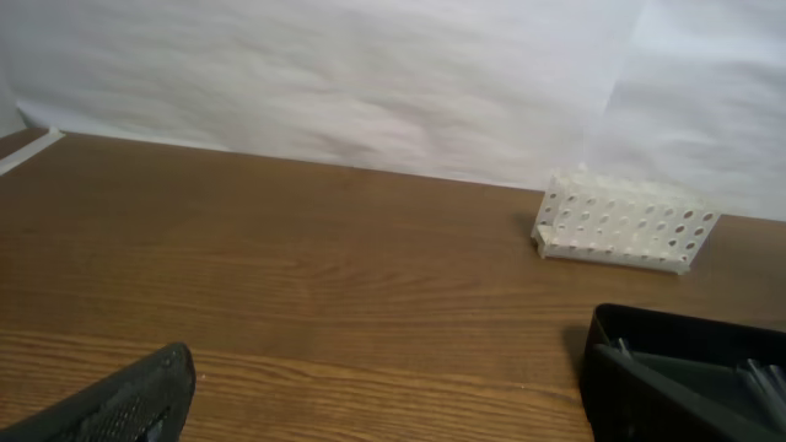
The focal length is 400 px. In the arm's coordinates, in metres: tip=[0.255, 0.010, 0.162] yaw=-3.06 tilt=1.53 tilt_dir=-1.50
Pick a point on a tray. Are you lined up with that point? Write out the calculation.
Tray: pixel (688, 367)
Going straight down, the gripper lands: below the image
Gap right in the image ≈ 0.273 m
Gap up in the image ≈ 0.187 m
Image right, in the arm's axes = (cos(yaw), sin(yaw)) = (cos(-3.06), sin(-3.06)) = (-0.997, -0.082)
Image up, in the arm's axes = (-sin(yaw), cos(yaw)) = (0.082, -0.997)
Move = gap right · image right + gap up · image up = 0.273 · (-0.997, -0.082) + 0.187 · (0.082, -0.997) = (-0.257, -0.209) m
Goal = tip + move = (0.255, 0.010) + (-0.257, -0.209) = (-0.002, -0.199) m
Distance to move = √((-0.257)² + (-0.209)²) = 0.331 m
Lined up (within 0.02 m)? 0.331 ≥ 0.02, so no
